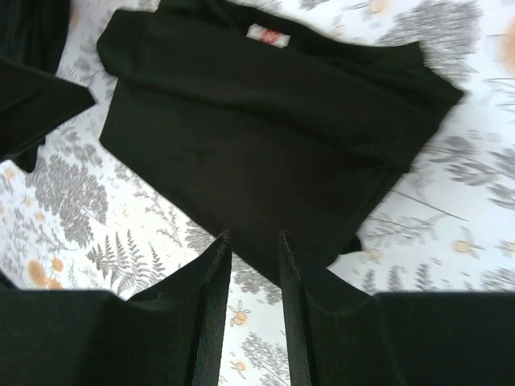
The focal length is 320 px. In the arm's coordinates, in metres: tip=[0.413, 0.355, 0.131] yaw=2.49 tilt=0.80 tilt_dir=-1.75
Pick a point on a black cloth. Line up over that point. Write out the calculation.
Black cloth: pixel (263, 138)
Going straight down, the gripper lands at: (309, 202)
Offset right in the image ≈ -0.037 m
Offset up in the image ≈ 0.046 m
Image right, in the arm's axes = (cos(yaw), sin(yaw)) = (cos(2.49), sin(2.49)) = (-0.795, 0.606)
Image up, in the arm's axes = (-sin(yaw), cos(yaw)) = (-0.606, -0.795)
Move = offset right × image right + offset up × image up = -0.037 × (-0.795, 0.606) + 0.046 × (-0.606, -0.795) = (0.002, -0.059) m
Target = tip + move = (0.413, 0.355) + (0.002, -0.059) = (0.415, 0.296) m
Distance to move = √(0.002² + (-0.059)²) = 0.059 m
Lined up already (within 0.02 m)? 0.059 ≥ 0.02, so no
